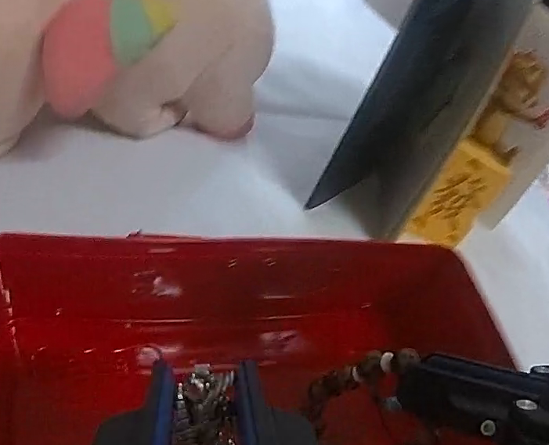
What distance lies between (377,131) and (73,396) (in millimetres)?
259

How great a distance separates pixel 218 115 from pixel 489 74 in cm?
19.4

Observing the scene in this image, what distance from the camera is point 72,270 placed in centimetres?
19.3

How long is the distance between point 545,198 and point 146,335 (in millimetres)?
529

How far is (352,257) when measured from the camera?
0.807ft

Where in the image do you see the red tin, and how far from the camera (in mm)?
(60,326), 215 mm

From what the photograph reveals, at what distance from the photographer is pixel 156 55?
26.6cm

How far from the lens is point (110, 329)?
0.745 feet

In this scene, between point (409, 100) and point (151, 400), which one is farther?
point (409, 100)

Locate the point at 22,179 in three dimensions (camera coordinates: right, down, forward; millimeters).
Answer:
(-157, -30, 273)

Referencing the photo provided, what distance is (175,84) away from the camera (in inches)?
11.77

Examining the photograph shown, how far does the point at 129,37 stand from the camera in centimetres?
23.0

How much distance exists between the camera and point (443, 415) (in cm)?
14.2

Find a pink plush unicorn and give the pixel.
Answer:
(60,29)

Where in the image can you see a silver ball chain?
(199,436)

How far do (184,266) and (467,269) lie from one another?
0.508 feet

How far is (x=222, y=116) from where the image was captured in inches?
13.82

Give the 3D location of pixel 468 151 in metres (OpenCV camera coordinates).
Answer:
(0.147, -0.055, 0.340)

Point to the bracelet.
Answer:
(358,381)

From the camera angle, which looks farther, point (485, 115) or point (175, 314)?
point (485, 115)

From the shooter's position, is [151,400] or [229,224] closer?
[151,400]
